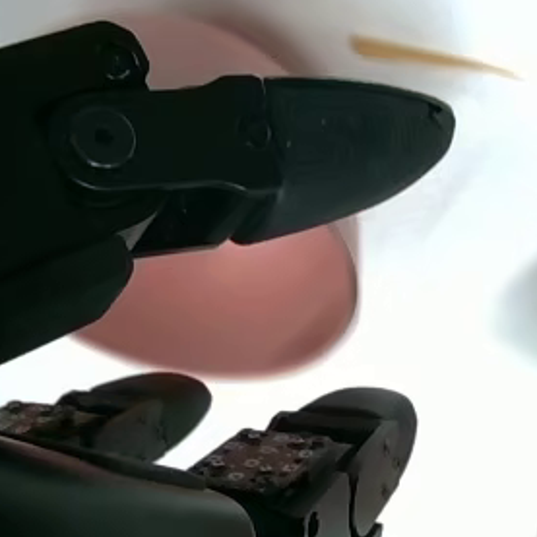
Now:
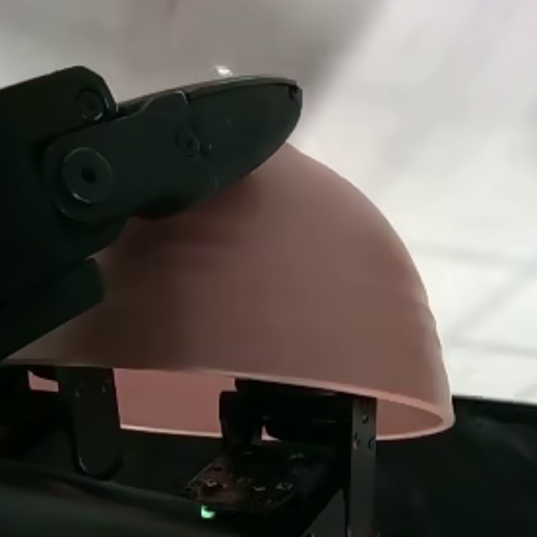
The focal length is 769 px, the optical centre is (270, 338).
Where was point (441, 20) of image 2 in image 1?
[397, 223]
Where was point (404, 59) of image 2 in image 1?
[370, 248]
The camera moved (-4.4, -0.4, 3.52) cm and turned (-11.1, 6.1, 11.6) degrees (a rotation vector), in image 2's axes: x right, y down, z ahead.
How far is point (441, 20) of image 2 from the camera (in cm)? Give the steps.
Same point in image 1: (397, 223)
Lens distortion: small
Corrected for the turn = (397, 223) rotated by (11.1, -6.1, -11.6) degrees = (277, 51)
Parallax in x = 277 - 441 = -164 px
Pixels from centre = 277 - 270 = 7 px
Depth = (focal length * move right - pixels from centre * move ahead) / parallax = (769 * (-4.4) - 7 * 3.52) / (-164) = (-3383.6 - 24.64) / (-164) = -3408.24 / (-164) = 20.8 cm
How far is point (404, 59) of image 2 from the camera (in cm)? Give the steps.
Same point in image 1: (370, 248)
Lens distortion: small
Corrected for the turn = (370, 248) rotated by (11.1, -6.1, -11.6) degrees = (254, 83)
Parallax in x = 254 - 404 = -150 px
Pixels from centre = 254 - 270 = -16 px
Depth = (focal length * move right - pixels from centre * move ahead) / parallax = (769 * (-4.4) - (-16) * 3.52) / (-150) = (-3383.6 - (-56.32)) / (-150) = -3327.28 / (-150) = 22.2 cm
